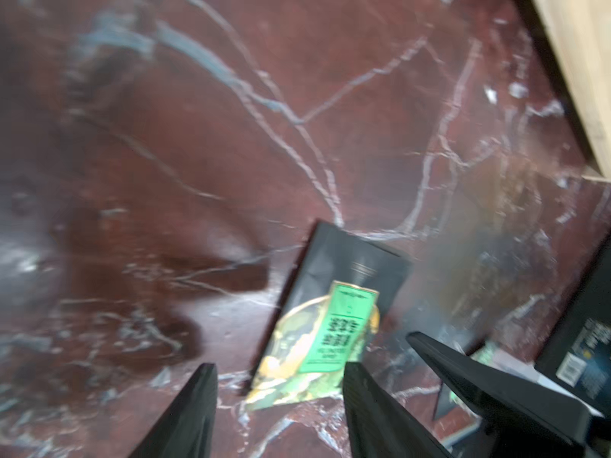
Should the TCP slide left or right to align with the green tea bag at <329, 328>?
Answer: right
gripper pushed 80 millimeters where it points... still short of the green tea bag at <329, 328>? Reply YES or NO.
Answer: NO
